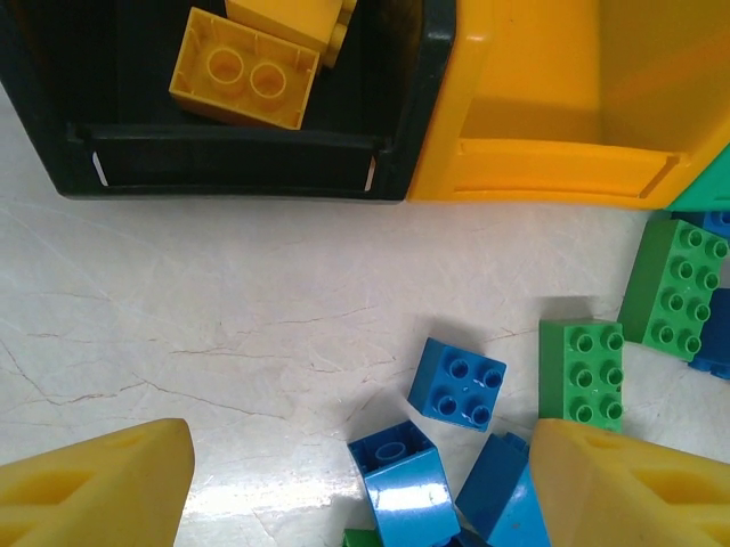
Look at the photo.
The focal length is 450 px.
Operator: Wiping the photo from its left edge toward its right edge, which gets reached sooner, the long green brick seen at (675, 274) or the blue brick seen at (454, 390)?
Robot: the blue brick
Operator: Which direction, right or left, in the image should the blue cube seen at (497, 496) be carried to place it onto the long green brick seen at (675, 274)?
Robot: right
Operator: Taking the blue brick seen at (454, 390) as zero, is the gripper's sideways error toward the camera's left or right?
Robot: left
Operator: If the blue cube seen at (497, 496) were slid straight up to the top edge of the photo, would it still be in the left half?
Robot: no
